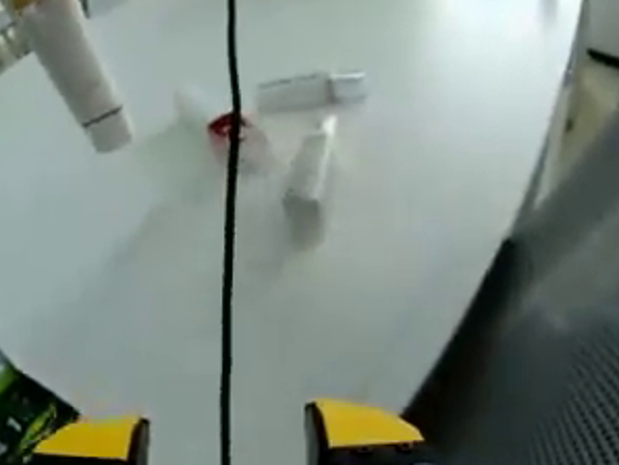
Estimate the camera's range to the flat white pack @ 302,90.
452mm
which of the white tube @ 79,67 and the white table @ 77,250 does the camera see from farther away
The white table
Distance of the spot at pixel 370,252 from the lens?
316mm
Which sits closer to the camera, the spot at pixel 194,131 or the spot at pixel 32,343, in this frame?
The spot at pixel 32,343
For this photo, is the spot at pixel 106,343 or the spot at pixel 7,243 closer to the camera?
The spot at pixel 106,343
